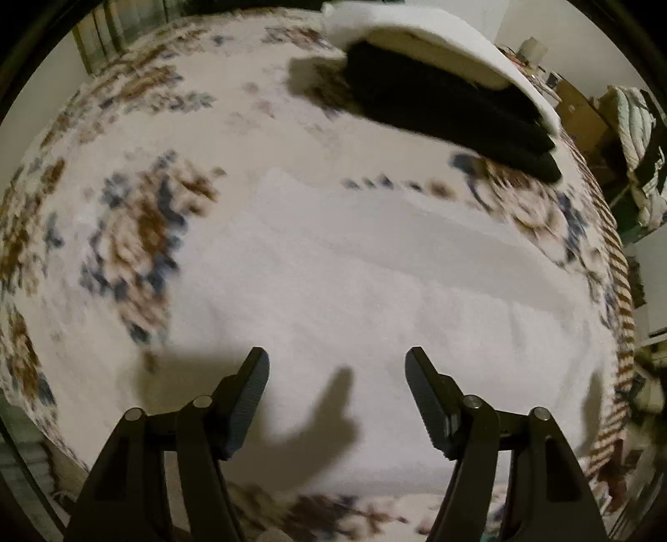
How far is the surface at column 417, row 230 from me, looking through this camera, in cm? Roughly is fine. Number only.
24
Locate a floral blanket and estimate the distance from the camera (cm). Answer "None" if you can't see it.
column 125, row 234, 22 cm
